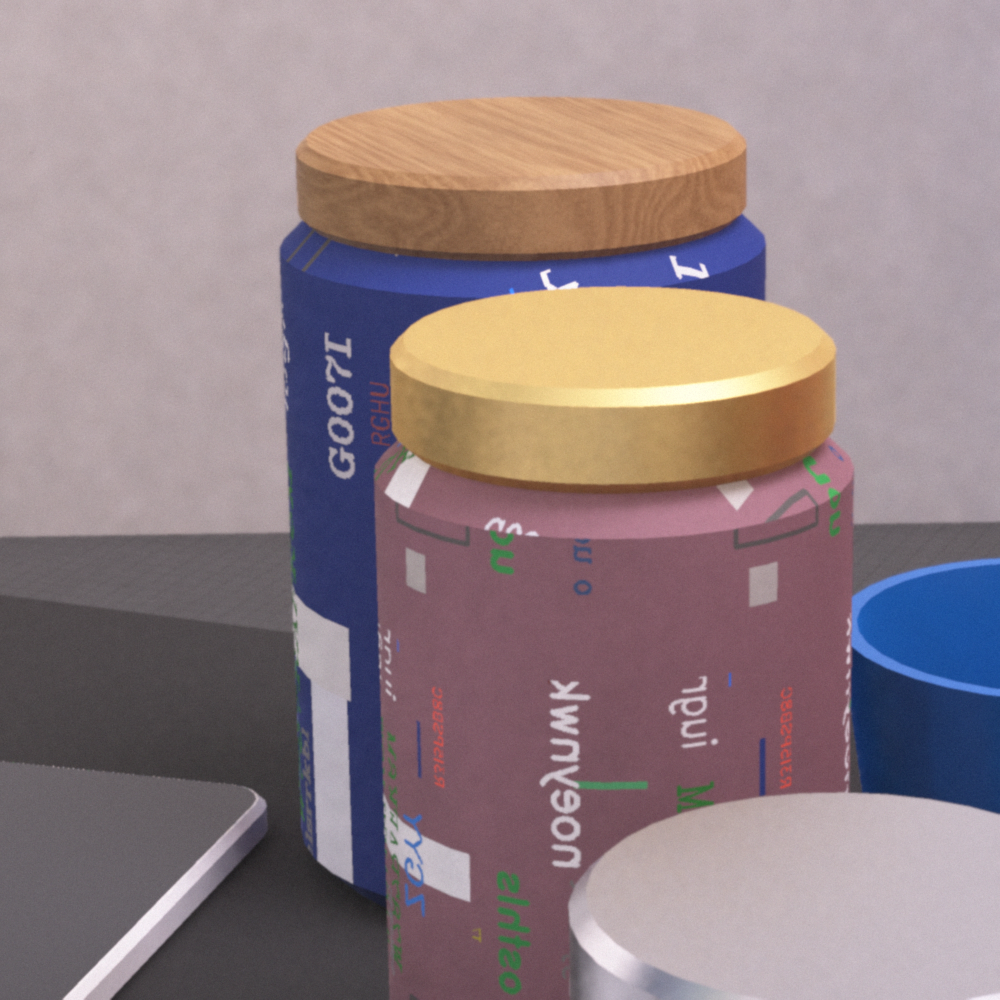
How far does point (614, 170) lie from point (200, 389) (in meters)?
3.10

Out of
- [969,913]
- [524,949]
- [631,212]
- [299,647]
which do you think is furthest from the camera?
[299,647]

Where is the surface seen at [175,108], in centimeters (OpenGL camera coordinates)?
(-35.0, 42.3, -355.7)

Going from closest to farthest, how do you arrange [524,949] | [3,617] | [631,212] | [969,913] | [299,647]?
[969,913]
[524,949]
[631,212]
[299,647]
[3,617]

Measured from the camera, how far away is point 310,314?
23.09 inches

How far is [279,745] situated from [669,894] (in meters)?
0.33

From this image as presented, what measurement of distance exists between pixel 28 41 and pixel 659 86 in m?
0.68

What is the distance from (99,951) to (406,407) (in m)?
0.15

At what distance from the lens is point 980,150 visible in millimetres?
3566

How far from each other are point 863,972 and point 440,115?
301 mm

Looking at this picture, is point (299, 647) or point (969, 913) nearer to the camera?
point (969, 913)

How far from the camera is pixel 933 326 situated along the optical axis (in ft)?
11.89

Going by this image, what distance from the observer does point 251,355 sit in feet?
11.93

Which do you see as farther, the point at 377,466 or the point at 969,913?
the point at 377,466

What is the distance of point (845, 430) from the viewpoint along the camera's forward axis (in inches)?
144.02

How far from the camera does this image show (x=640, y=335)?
47.9cm

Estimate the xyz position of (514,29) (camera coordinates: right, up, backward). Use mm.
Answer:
(16, 504, -3530)

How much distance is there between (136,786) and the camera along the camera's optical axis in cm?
65.4

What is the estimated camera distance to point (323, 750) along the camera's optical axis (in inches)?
24.09

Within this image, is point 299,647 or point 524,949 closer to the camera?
point 524,949

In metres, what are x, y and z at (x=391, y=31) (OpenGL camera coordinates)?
(-0.116, 0.502, -3.532)

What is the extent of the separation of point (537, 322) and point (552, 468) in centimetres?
4.1

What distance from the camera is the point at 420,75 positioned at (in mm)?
3545
